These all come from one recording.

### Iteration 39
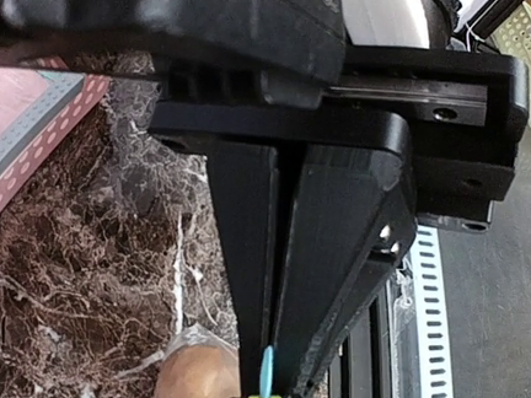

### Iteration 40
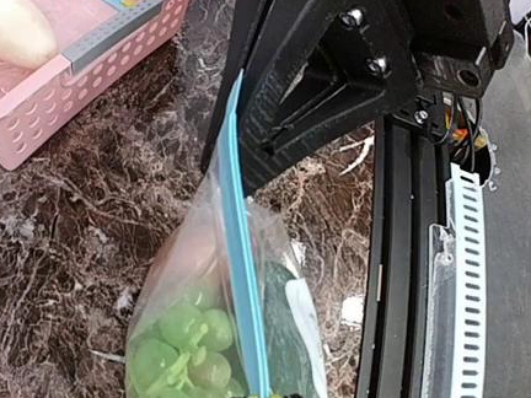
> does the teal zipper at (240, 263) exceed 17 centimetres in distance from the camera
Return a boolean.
False
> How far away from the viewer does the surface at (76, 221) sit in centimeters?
Around 26.1 centimetres.
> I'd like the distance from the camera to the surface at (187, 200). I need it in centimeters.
Around 29.2 centimetres.
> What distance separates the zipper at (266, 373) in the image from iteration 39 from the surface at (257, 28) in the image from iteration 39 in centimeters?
Around 8.1 centimetres.
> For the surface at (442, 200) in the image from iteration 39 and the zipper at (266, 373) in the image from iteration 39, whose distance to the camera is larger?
The surface at (442, 200) in the image from iteration 39.
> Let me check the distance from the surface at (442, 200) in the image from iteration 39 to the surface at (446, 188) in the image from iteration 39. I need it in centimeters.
Around 0.6 centimetres.
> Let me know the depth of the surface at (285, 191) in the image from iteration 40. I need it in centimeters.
Around 31.8 centimetres.
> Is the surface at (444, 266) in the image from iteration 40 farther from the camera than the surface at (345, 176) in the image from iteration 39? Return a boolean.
True
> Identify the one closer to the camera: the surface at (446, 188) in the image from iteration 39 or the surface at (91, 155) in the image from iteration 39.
The surface at (446, 188) in the image from iteration 39.
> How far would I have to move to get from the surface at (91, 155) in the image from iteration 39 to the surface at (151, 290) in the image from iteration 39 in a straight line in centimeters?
Around 11.0 centimetres.
